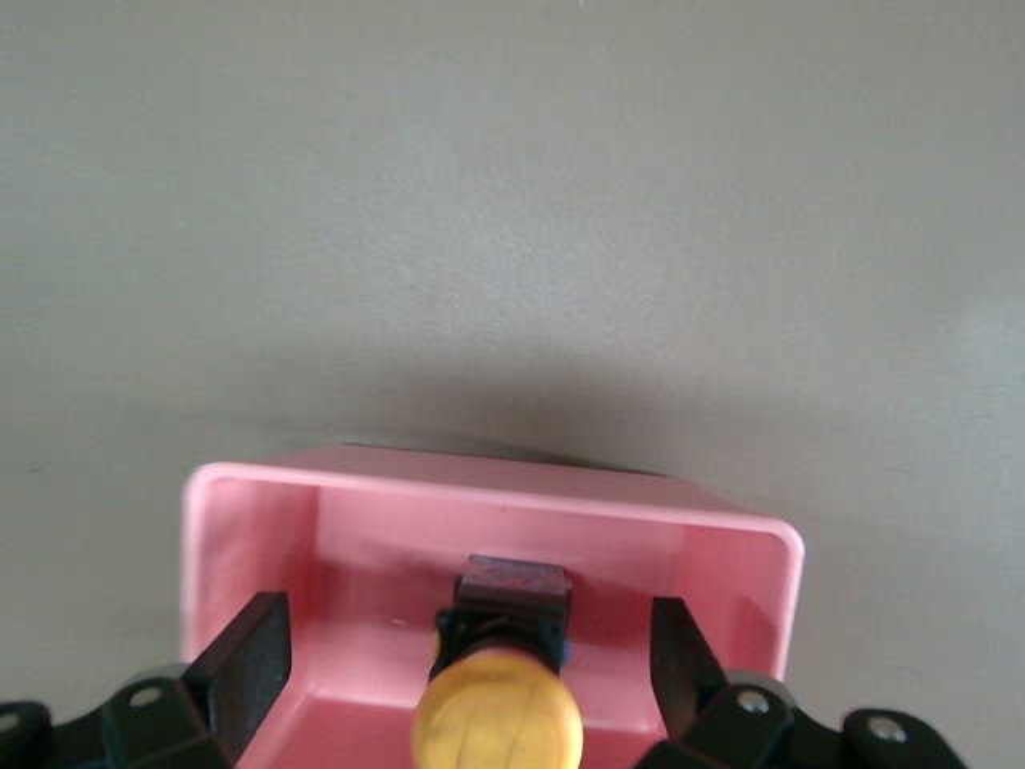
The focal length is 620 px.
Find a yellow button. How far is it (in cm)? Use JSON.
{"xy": [497, 708], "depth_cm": 12.9}
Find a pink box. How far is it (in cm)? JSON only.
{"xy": [361, 529], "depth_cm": 21.5}
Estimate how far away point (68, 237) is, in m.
0.21
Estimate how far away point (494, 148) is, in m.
0.21
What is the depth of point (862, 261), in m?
0.21
